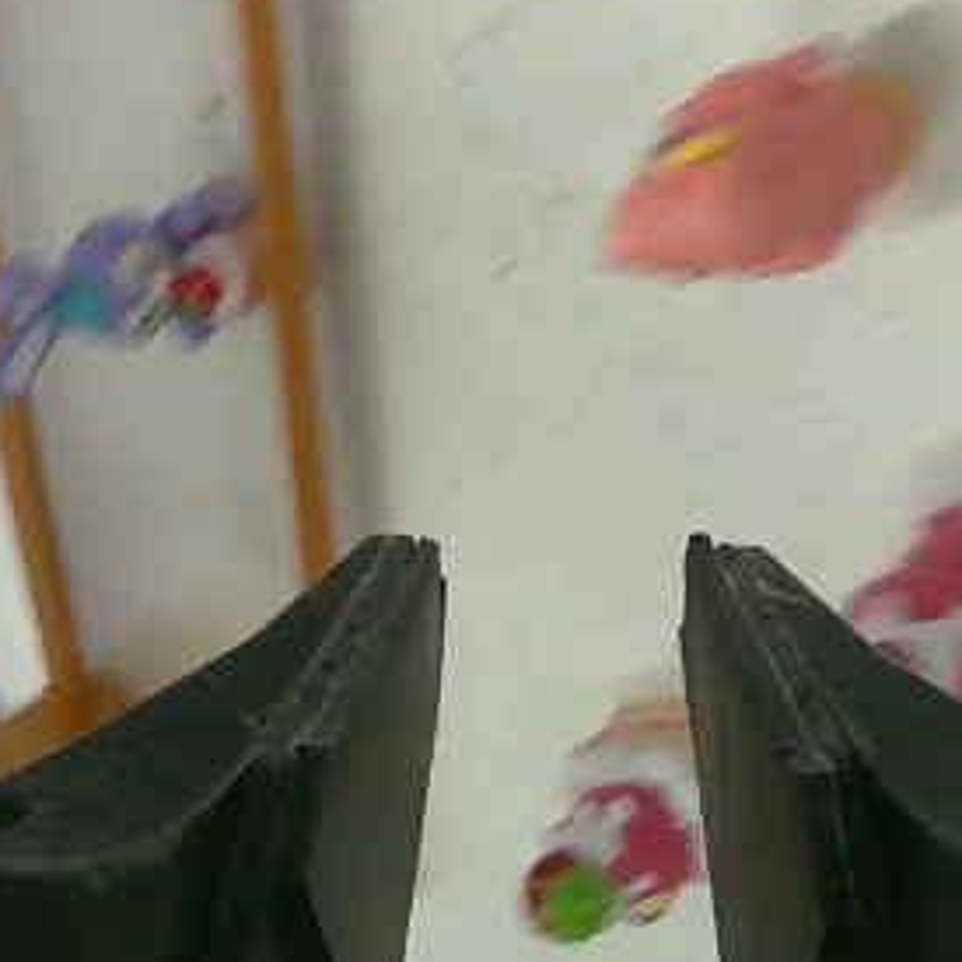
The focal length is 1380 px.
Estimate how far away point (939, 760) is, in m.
0.082
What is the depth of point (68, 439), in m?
0.522
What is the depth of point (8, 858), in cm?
6.2
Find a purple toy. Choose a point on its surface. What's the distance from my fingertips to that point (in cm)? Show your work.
Where the fingertips would meet: pixel (539, 508), depth ≈ 14.9 cm
Purple toy: pixel (180, 271), depth ≈ 38.8 cm
Ahead = object depth − fingertip depth = 38.8 − 14.9 = 23.9 cm
Right of the fingertips ≈ -10.6 cm
Down from the fingertips ≈ -3.7 cm
Distance = √(ahead² + right² + down²) = √(23.9² + (-10.6)² + (-3.7)²) = 26.4 cm
